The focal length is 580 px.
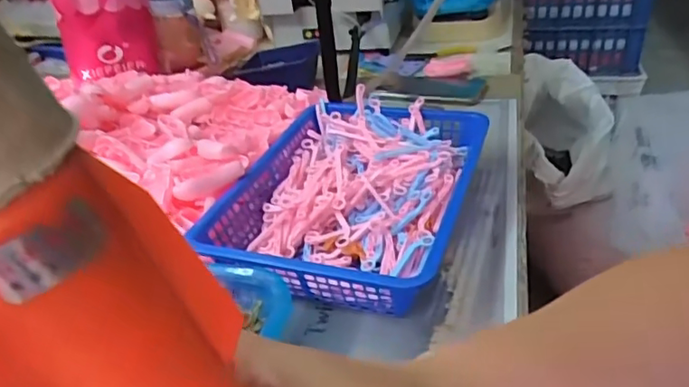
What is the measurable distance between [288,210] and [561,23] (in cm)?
110.8

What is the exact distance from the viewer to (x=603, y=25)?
4.564ft

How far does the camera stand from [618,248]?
4.320 feet

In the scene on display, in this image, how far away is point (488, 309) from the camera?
1.536 feet

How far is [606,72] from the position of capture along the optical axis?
56.41 inches

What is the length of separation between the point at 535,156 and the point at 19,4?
1022 millimetres

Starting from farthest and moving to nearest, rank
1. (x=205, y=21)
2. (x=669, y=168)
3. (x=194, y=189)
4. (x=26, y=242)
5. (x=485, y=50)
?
(x=669, y=168)
(x=205, y=21)
(x=485, y=50)
(x=194, y=189)
(x=26, y=242)

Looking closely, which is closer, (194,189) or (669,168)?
(194,189)

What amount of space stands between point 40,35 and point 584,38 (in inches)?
47.27

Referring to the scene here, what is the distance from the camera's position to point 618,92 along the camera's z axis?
1.458 metres

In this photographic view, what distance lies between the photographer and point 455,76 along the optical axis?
0.845 m

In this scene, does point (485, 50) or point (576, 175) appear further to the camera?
point (576, 175)

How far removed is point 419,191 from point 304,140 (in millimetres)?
160

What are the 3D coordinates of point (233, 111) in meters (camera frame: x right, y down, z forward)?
(-0.134, -0.099, 0.698)

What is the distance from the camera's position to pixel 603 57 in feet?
4.683

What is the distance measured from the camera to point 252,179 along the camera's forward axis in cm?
56.2

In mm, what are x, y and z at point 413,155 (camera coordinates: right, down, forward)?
(69, -38, 573)

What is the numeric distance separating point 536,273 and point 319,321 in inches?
38.68

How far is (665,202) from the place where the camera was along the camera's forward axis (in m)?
1.278

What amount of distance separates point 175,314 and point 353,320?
1.178 ft

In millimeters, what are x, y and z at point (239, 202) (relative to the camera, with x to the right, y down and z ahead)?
(-98, 9, 538)

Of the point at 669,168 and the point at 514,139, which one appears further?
the point at 669,168

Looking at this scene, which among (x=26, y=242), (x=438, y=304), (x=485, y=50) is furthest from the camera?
(x=485, y=50)
